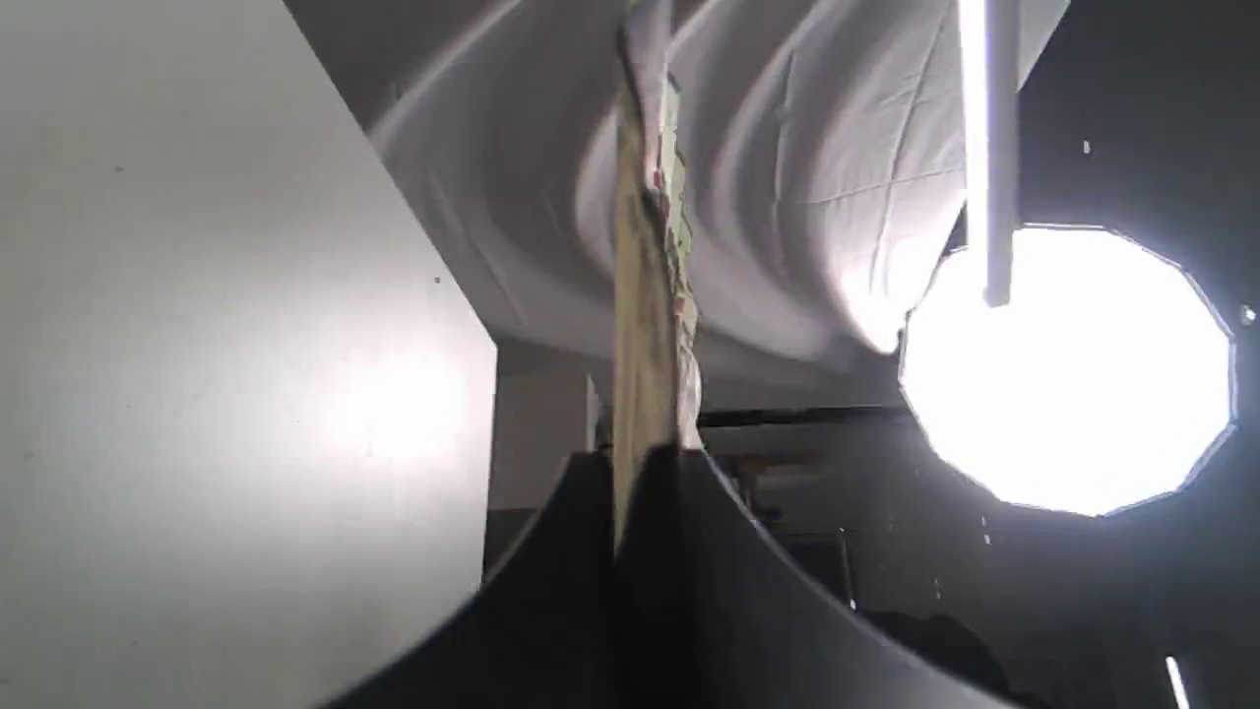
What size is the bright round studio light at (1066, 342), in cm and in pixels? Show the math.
Real size ≈ 81.8 cm
Edges: (1066, 228), (1066, 510)
Size in the image = 510 - 228 = 282 px
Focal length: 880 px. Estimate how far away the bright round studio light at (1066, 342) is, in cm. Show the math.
Distance = focal length × real size / size in the image = 880 × 81.8 / 282 = 255.3 cm
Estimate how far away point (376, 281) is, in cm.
61.3
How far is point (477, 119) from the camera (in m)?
1.655
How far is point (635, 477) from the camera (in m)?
0.107
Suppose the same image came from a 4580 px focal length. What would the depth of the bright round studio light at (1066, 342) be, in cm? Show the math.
Distance = focal length × real size / size in the image = 4580 × 81.8 / 282 = 1328.5 cm
